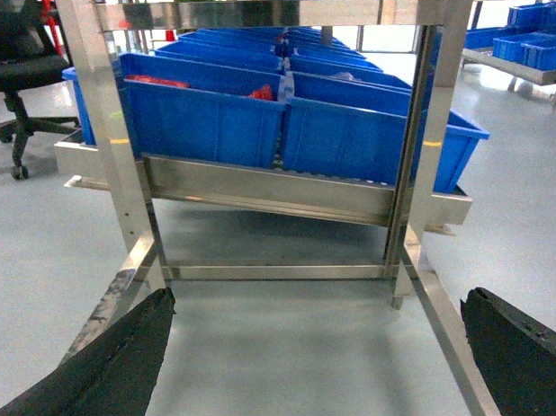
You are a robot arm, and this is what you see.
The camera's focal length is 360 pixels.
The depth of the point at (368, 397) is 68.0cm.
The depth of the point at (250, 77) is 107.9cm.
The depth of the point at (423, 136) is 66.8cm.
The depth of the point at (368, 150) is 85.9cm.
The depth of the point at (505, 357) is 8.0cm.
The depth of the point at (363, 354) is 76.5cm.
